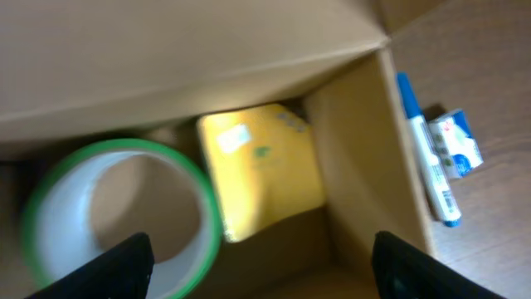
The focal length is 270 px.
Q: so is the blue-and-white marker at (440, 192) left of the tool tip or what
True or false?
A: False.
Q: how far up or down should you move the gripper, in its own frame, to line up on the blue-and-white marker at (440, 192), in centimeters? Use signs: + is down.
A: 5.8
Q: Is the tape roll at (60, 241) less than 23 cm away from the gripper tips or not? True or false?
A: True.
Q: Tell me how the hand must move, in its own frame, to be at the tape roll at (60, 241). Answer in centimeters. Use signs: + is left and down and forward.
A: 11.0, 3.4, 3.6
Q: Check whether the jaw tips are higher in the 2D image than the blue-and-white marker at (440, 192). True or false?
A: False.
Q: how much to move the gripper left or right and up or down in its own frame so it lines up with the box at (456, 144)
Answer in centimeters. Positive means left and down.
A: -16.1, 2.3
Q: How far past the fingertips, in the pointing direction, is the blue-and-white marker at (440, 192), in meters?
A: 0.115
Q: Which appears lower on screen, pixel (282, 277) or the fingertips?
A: Pixel (282, 277).
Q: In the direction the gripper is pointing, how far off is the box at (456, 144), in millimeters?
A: 134
